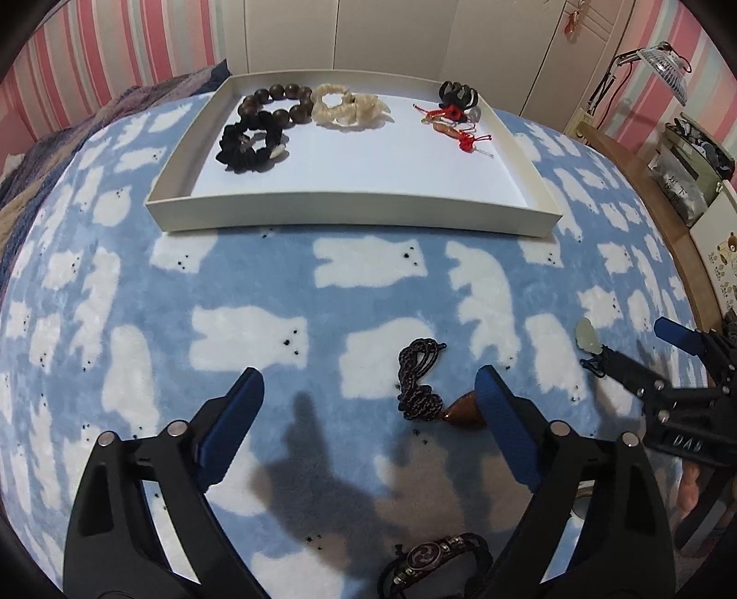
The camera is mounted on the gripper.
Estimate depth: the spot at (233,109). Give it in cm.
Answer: 26.3 centimetres
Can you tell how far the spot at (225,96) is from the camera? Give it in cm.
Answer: 25.0 centimetres
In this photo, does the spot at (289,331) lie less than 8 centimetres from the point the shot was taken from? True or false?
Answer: false
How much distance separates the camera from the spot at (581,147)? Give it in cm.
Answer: 36.3 centimetres
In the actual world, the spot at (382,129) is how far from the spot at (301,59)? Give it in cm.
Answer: 84.8 centimetres
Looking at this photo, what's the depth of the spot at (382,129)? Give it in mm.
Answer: 265 millimetres
